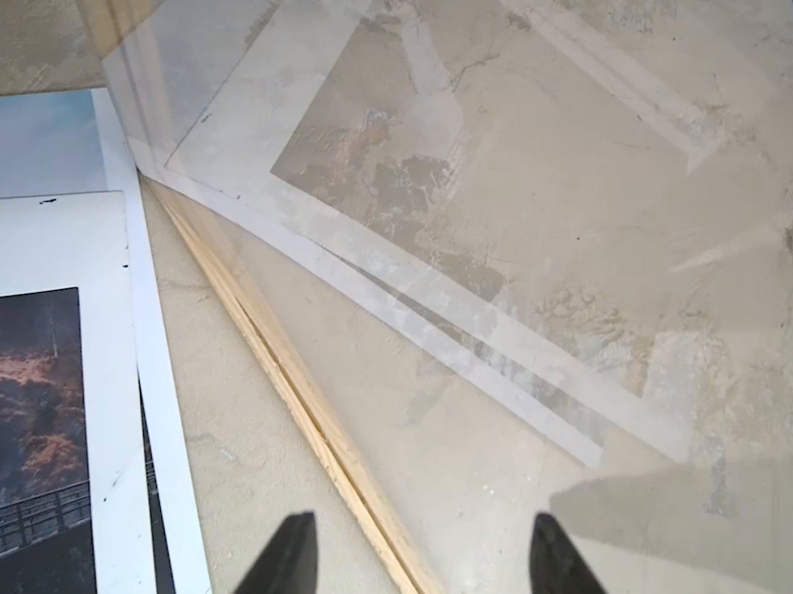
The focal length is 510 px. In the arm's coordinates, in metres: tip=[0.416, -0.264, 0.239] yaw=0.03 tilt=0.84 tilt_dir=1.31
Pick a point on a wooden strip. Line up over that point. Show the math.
Wooden strip: at (238, 294)
Spot straight below the gripper: (295, 473)
Error right in the image: about -0.040 m
Error up in the image: about 0.094 m
Image right, in the arm's axes = (cos(yaw), sin(yaw)) = (cos(0.03), sin(0.03)) = (1.000, 0.030)
Image up, in the arm's axes = (-sin(yaw), cos(yaw)) = (-0.030, 1.000)
Move = error right * image right + error up * image up = -0.040 * (1.000, 0.030) + 0.094 * (-0.030, 1.000) = (-0.043, 0.093) m
New position = tip + move = (0.416, -0.264) + (-0.043, 0.093) = (0.373, -0.171) m
Length of the move = sqrt((-0.043)^2 + 0.093^2) = 0.102 m
Lined up to begin with (within 0.02 m)? 0.102 >= 0.02, so no
